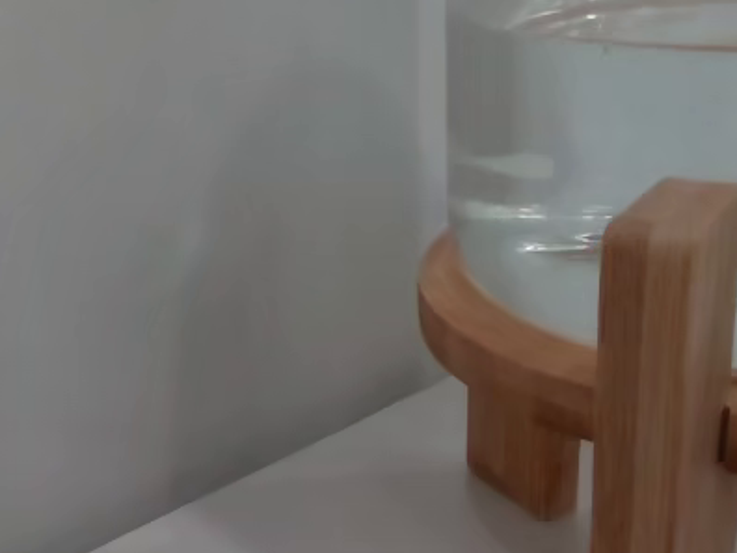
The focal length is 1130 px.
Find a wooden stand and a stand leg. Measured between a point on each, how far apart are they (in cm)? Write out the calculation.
Wooden stand: pixel (676, 425), depth ≈ 17.9 cm
Stand leg: pixel (520, 457), depth ≈ 35.0 cm
Gap across the image ≈ 2.6 cm
Depth gap = 35.0 - 17.9 = 17.1 cm
Straight-line distance = √(gap across the image² + depth gap²) = √(2.6² + 17.1²) = 17.3 cm
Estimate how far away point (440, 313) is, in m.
0.245
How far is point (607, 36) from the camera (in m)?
0.214
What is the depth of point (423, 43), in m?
0.394
